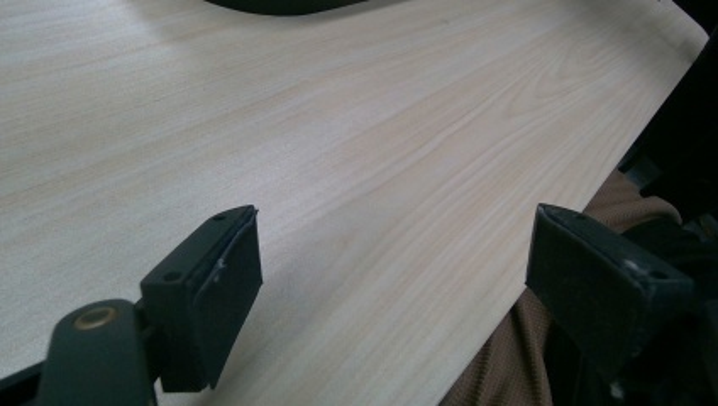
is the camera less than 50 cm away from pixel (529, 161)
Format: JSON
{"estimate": true}
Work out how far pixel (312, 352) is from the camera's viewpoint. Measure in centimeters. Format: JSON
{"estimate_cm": 13.0}
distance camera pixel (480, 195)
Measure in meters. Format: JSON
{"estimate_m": 0.191}
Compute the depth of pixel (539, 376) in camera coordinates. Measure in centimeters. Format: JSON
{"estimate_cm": 22.2}
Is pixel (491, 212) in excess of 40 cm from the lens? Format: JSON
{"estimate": false}
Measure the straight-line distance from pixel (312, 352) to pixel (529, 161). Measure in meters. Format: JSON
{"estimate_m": 0.165}
